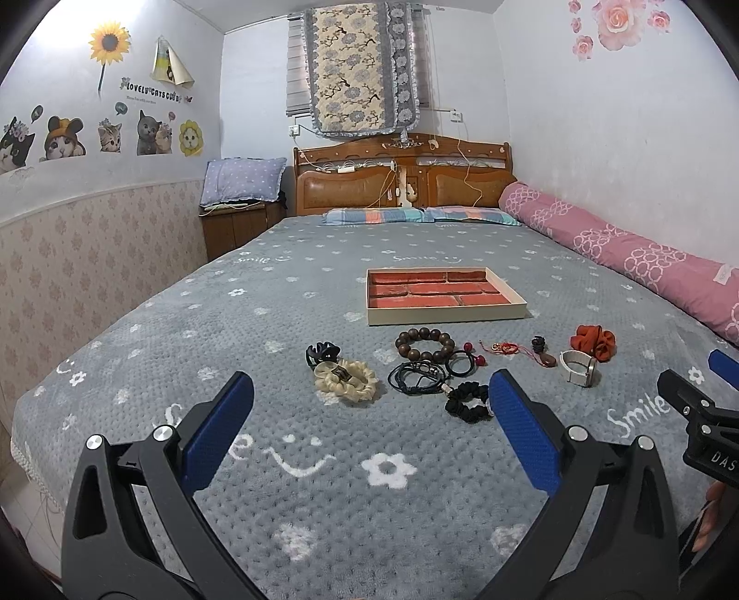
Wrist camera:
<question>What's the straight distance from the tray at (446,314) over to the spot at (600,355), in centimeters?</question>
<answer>around 30.6 centimeters</answer>
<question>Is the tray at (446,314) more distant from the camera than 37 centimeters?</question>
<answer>yes</answer>
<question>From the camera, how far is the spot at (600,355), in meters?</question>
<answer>around 0.360 meters</answer>
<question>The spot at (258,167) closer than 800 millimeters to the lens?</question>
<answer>no</answer>
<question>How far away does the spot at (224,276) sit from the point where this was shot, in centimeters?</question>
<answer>around 85.8 centimeters</answer>
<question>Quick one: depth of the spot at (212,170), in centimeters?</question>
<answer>around 191.3 centimeters</answer>
